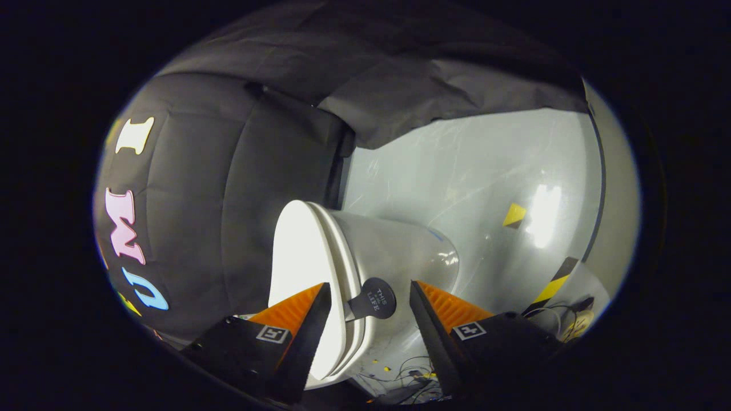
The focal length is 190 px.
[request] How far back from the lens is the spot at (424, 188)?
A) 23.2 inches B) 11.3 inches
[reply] A
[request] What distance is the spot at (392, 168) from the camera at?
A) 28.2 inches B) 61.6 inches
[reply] A
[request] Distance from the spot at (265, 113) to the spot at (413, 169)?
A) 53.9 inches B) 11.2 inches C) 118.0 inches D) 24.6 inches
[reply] D
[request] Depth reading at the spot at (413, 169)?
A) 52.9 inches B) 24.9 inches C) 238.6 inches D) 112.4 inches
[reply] B
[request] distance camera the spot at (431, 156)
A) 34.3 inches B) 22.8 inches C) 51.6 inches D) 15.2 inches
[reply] B
